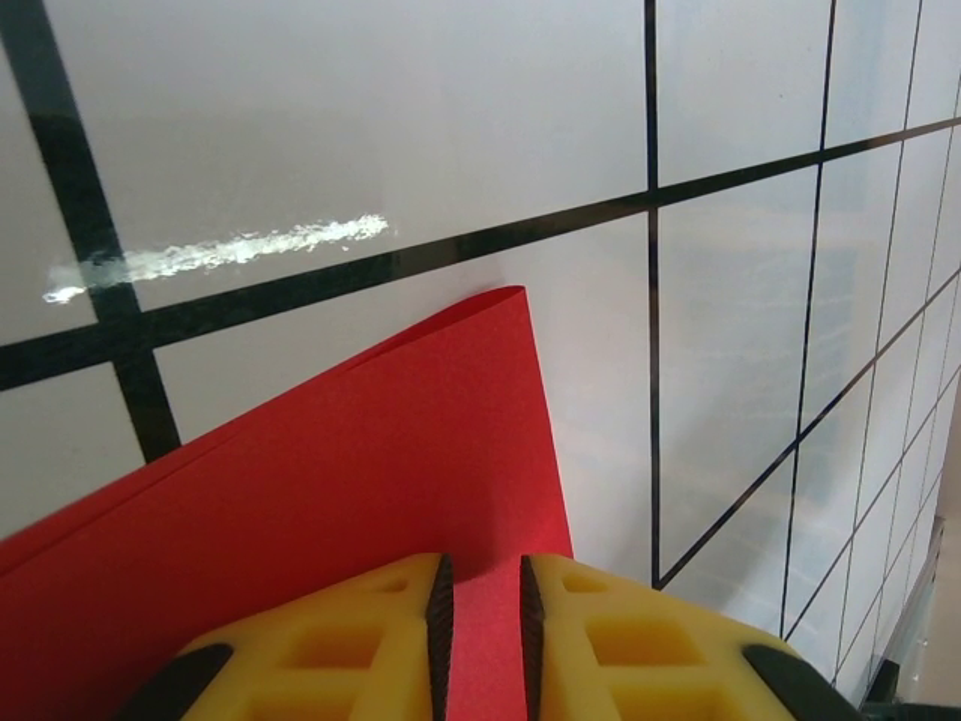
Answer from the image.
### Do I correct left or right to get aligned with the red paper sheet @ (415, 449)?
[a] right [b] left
b

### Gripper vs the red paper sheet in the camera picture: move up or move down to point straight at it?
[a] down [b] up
b

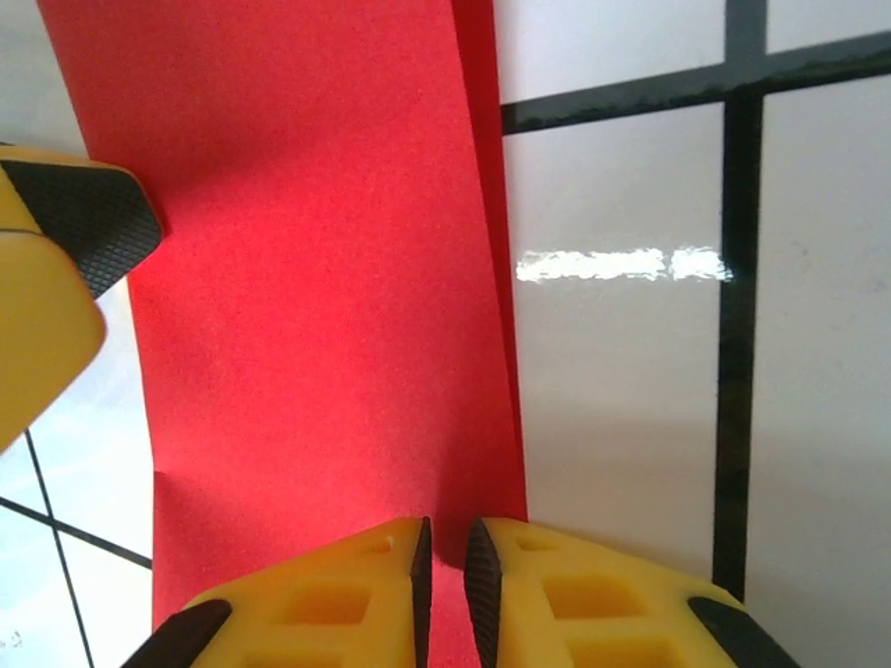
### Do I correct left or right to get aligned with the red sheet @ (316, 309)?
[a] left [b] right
a

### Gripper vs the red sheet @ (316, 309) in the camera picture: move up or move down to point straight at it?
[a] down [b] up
b

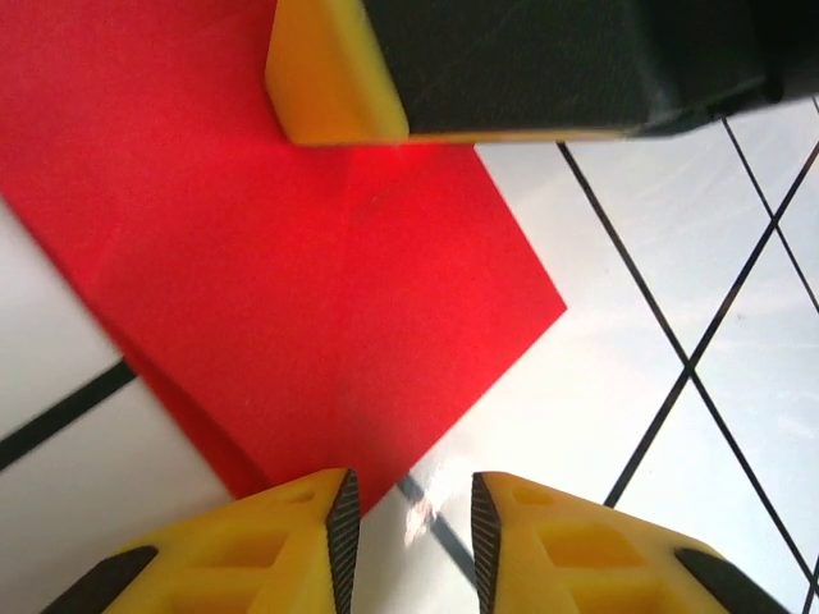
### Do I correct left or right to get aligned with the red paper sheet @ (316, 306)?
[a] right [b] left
b

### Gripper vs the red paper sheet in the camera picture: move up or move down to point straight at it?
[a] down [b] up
b

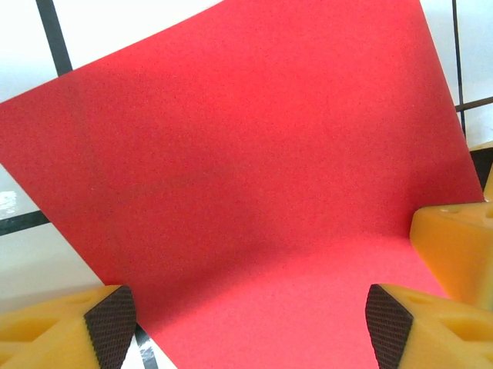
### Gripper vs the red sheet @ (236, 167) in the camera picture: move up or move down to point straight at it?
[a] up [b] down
a

